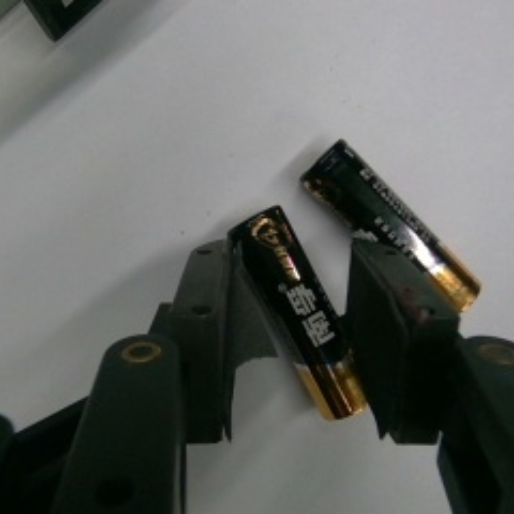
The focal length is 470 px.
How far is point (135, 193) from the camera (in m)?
0.11
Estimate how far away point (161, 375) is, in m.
0.06
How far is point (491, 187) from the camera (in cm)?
12.5
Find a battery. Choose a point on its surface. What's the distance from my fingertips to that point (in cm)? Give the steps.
Where the fingertips would meet: pixel (286, 288), depth ≈ 11.4 cm
Battery: pixel (341, 180), depth ≈ 10.5 cm
Forward = object depth - fingertip depth = 10.5 - 11.4 = -0.9 cm
Right of the fingertips ≈ 1.2 cm
Down from the fingertips ≈ -2.5 cm
Straight-line distance = √(forward² + right² + down²) = √((-0.9)² + 1.2² + (-2.5)²) = 2.9 cm
